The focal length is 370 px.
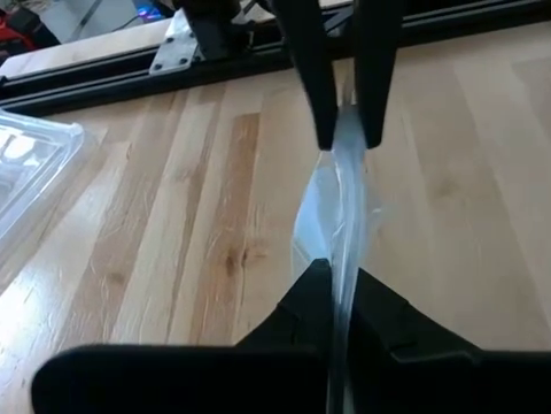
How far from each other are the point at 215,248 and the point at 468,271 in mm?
172

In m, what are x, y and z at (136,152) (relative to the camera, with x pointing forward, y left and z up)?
(0.375, 0.138, 0.054)

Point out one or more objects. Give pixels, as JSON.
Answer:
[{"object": "film", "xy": [341, 219]}]

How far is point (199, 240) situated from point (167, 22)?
0.38 m

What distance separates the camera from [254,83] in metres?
0.39

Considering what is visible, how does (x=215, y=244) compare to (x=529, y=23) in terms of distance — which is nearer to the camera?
(x=215, y=244)

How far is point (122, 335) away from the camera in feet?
0.84

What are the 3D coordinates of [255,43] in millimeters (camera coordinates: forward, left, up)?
(403, 21, 176)

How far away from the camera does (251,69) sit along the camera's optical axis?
395 millimetres

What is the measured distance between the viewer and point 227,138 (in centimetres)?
35.0

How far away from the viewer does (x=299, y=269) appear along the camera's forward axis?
25.0 centimetres

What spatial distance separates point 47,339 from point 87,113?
27.4cm

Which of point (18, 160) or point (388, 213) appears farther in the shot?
point (18, 160)

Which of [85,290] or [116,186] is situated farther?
[116,186]

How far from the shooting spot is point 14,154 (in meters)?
0.40

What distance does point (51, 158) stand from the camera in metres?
0.38

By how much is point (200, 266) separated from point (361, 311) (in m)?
0.21

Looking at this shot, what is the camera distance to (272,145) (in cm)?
33.0
